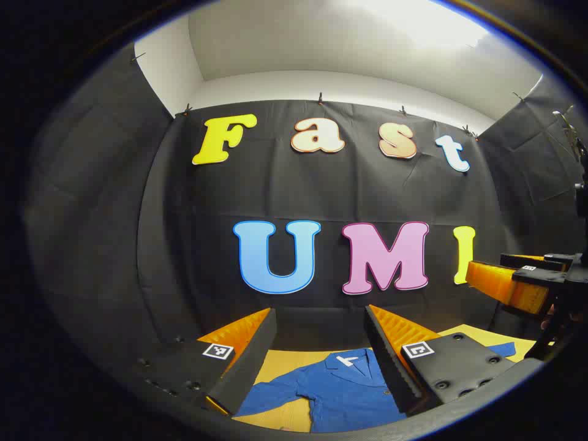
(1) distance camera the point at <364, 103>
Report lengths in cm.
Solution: 88.0 centimetres
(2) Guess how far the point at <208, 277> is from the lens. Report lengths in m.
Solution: 0.744 metres
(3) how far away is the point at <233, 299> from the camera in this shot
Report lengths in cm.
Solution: 72.3 centimetres
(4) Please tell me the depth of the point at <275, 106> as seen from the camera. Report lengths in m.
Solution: 0.826 metres
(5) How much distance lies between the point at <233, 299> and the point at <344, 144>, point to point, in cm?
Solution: 87.0 centimetres
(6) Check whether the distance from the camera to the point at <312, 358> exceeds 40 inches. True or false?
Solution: false
